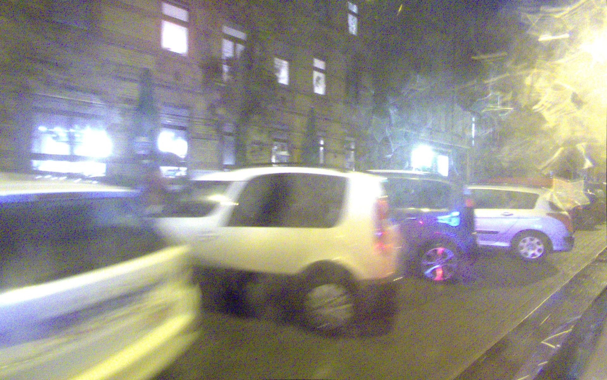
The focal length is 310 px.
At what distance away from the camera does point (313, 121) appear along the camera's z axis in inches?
497

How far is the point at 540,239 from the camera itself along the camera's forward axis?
20.7 ft

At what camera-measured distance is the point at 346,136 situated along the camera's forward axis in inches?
675

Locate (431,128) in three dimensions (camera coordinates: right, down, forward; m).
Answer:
(9.48, -3.99, 22.54)

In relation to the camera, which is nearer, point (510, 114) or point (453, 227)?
point (453, 227)

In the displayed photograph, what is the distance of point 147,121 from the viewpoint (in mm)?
8553

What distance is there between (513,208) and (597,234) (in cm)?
639

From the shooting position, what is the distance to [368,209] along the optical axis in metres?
3.10

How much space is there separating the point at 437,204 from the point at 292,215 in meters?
2.76

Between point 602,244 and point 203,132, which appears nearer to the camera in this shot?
point 602,244

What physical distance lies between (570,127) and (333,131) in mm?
55246

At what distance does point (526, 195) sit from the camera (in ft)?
21.2

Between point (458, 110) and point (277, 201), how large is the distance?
26049 mm

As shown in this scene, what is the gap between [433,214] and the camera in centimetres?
482

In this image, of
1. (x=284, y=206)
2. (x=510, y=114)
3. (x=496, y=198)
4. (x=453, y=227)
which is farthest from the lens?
(x=510, y=114)

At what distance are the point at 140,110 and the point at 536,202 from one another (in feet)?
31.8

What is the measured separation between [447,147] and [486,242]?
19.3 meters

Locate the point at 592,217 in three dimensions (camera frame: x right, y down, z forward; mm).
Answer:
(11200, 1142, 11987)

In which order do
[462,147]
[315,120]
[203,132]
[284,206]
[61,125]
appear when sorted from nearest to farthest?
[284,206] → [61,125] → [203,132] → [315,120] → [462,147]

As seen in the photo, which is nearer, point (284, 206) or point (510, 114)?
point (284, 206)

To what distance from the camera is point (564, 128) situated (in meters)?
48.3

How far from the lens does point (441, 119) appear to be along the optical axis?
23.6 m

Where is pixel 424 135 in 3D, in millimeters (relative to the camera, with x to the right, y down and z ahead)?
(8737, -3456, 21961)
